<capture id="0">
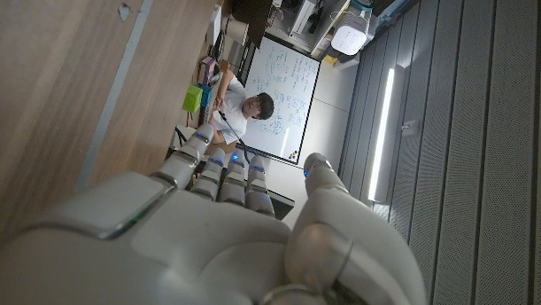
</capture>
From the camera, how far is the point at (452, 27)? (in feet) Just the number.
5.3
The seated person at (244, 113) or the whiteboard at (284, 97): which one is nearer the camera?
seated person
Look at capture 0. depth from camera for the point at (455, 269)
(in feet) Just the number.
3.8
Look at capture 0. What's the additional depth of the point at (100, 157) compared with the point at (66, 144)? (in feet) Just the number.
0.2
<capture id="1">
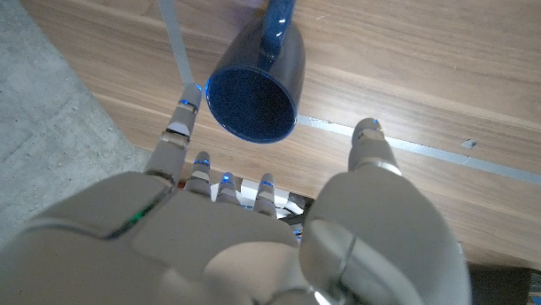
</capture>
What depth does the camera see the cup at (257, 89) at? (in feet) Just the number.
0.8
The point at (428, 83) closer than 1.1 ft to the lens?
Yes
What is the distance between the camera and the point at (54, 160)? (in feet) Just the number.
1.2
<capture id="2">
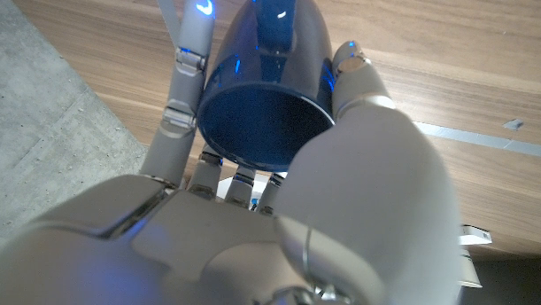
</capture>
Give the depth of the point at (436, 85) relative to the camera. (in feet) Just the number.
0.7
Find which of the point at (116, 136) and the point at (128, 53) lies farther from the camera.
point at (116, 136)
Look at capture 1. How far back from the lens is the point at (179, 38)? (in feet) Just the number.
0.8
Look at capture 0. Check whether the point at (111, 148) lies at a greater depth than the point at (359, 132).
No
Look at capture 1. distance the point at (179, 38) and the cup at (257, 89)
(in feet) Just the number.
0.4
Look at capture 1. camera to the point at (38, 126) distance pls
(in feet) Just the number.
1.1
